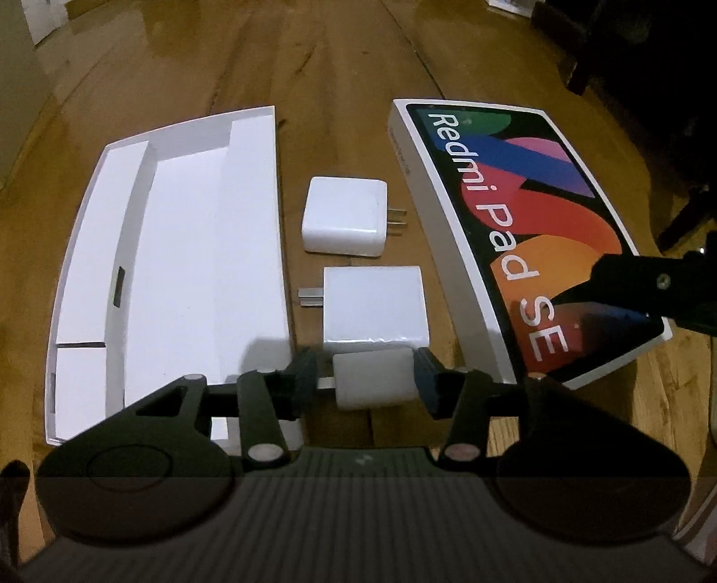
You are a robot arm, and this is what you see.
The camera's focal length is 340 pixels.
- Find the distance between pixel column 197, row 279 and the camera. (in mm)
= 195
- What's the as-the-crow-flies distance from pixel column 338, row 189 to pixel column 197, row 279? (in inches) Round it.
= 4
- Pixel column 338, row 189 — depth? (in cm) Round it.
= 21
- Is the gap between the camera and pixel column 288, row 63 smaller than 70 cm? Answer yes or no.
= yes
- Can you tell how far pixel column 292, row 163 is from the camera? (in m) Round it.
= 0.25
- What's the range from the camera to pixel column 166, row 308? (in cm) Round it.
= 19
